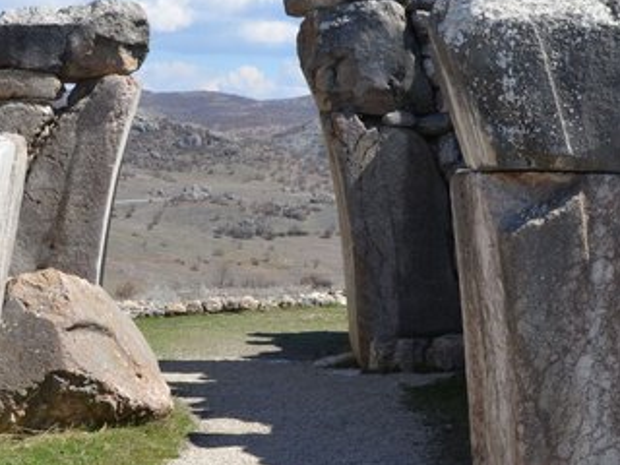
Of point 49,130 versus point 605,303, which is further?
point 49,130

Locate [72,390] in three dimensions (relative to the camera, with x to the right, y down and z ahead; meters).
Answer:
(-1.62, 1.08, 10.17)

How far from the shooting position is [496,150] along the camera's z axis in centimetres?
683

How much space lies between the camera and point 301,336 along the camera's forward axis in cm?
1601

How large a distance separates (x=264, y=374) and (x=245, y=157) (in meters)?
38.5

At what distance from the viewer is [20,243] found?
46.0 feet

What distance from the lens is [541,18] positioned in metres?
6.86

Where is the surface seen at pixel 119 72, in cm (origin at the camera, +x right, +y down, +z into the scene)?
(-183, -153, 1415)

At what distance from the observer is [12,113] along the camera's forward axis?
14.0 meters

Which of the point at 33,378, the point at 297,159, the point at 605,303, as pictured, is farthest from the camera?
the point at 297,159

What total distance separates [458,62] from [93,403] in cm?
448

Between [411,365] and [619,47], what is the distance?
6.94m

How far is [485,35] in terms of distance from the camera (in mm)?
6853

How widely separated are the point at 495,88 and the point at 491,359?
4.49 ft

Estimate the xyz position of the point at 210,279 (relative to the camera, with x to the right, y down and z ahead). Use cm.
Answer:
(-169, 80, 2512)

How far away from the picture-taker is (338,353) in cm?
1451

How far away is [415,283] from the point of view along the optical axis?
1376 cm

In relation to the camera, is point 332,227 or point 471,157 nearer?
point 471,157

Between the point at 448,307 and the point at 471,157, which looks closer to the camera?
the point at 471,157

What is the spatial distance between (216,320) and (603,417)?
10.6 metres

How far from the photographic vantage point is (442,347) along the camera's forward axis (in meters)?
13.5

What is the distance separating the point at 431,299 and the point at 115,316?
155 inches

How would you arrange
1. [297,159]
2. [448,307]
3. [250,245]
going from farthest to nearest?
[297,159], [250,245], [448,307]
